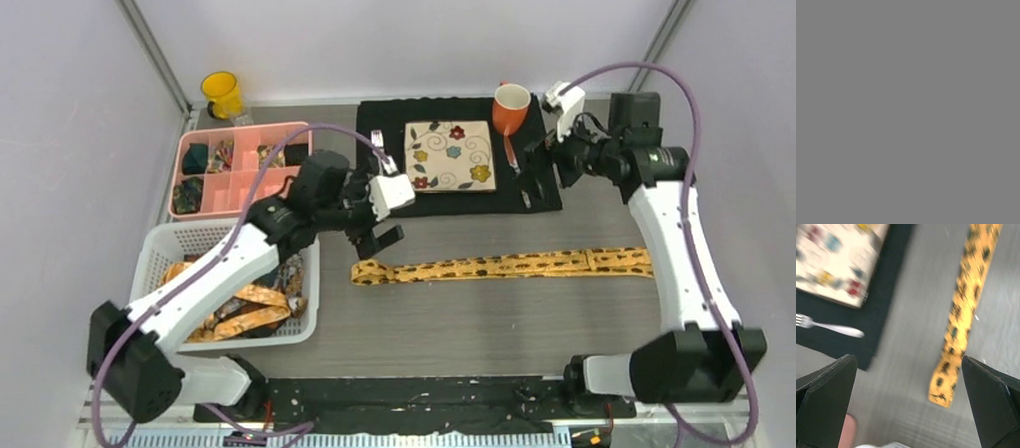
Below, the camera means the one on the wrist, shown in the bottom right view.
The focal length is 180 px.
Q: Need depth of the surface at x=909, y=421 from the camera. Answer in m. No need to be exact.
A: approximately 0.34 meters
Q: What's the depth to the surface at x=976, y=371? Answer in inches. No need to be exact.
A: approximately 5 inches
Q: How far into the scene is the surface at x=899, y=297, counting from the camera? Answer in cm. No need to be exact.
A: approximately 36 centimeters
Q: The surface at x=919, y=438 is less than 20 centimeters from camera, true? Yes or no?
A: no
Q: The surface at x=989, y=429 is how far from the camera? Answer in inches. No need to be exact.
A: approximately 4 inches
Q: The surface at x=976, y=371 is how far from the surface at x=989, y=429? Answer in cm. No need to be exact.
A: approximately 3 centimeters
